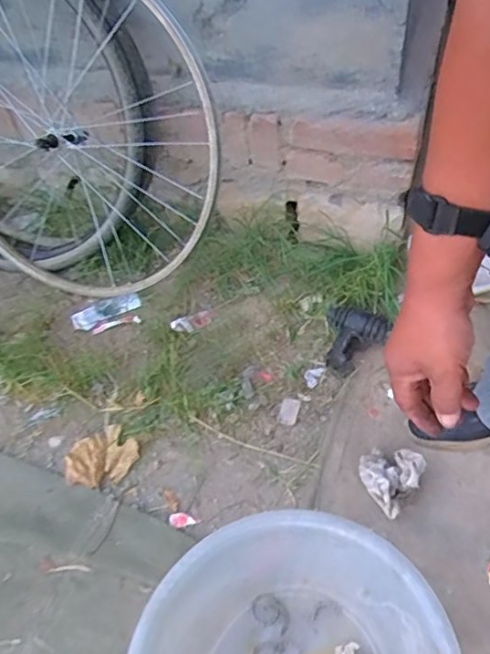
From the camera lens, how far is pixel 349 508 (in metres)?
0.797

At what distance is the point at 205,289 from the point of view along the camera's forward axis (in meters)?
1.142

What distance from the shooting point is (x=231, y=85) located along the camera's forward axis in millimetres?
1030

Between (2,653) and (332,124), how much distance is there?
3.015 ft

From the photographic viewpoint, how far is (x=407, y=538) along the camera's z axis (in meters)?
0.762

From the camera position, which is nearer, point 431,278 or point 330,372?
point 431,278

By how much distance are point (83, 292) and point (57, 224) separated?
0.212 metres

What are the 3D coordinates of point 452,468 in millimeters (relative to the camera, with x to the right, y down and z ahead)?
(308, 210, 816)

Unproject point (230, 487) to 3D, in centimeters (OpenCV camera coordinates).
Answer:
(-2.0, 24.1, 85.2)

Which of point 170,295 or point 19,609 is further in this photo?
point 170,295

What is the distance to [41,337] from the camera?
3.551 ft

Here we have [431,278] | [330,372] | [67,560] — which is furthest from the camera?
[330,372]

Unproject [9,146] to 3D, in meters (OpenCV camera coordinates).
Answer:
(-0.483, -0.373, 1.202)

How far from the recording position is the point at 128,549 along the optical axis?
0.790 metres

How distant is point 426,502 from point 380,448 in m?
0.106

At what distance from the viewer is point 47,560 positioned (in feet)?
2.582

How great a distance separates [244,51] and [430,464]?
75.7 centimetres

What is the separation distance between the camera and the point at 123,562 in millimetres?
779

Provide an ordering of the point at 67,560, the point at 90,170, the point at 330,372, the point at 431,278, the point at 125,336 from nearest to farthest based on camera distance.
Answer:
the point at 431,278 < the point at 67,560 < the point at 330,372 < the point at 125,336 < the point at 90,170

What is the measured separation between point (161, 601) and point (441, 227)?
19.52 inches

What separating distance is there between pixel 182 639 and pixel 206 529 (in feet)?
0.535

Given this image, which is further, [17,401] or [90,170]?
[90,170]

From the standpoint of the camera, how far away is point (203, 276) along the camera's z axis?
1155 millimetres
